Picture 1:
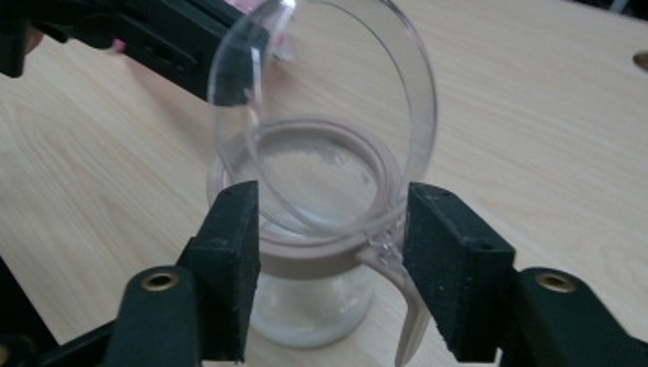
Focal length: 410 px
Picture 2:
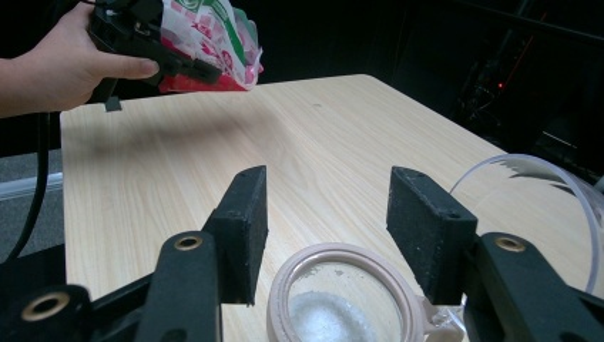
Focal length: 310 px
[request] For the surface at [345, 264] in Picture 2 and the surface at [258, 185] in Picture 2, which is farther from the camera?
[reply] The surface at [345, 264] in Picture 2
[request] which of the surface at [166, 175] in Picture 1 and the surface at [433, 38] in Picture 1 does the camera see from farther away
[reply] The surface at [433, 38] in Picture 1
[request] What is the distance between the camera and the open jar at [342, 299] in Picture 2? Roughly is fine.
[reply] Around 187 mm
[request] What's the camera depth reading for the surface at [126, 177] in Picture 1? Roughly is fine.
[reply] Around 286 mm
